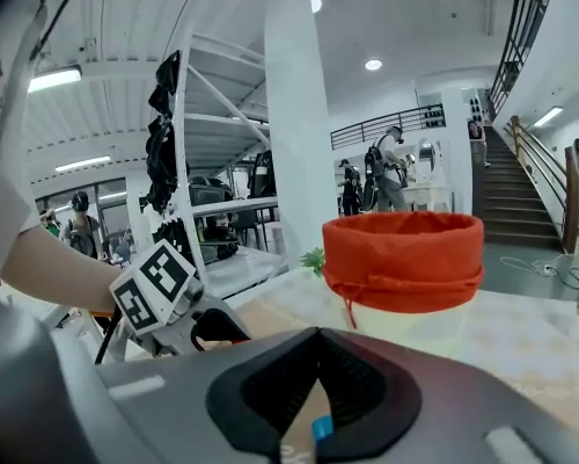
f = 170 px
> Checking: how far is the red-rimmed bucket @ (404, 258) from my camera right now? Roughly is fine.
10 centimetres
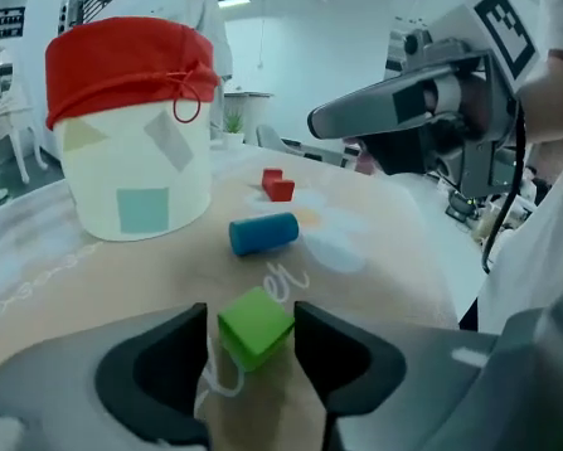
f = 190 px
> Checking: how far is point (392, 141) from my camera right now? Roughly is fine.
14 centimetres
